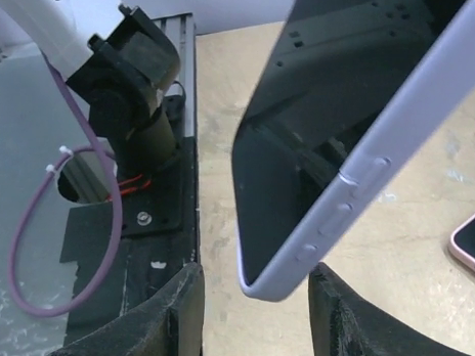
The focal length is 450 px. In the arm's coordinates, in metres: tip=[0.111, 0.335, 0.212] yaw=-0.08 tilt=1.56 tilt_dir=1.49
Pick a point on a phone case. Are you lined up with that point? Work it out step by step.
Phone case: at (363, 175)
Spot straight below the gripper: (256, 270)
Gap right in the image ~ 0.030 m
Gap up in the image ~ -0.016 m (as if seen from straight overhead; perspective puts the point's pixel above the landing spot)
Image right, in the arm's axes = (cos(yaw), sin(yaw)) = (cos(-0.08), sin(-0.08)) = (0.997, -0.080)
Image up, in the arm's axes = (-sin(yaw), cos(yaw)) = (0.080, 0.997)
Move = gap right * image right + gap up * image up = 0.030 * (0.997, -0.080) + (-0.016) * (0.080, 0.997) = (0.029, -0.018) m
Target = tip + move = (0.111, 0.335) + (0.029, -0.018) = (0.140, 0.317) m
Distance to move = sqrt(0.029**2 + (-0.018)**2) = 0.034 m
Lined up (within 0.02 m)? 0.034 >= 0.02, so no
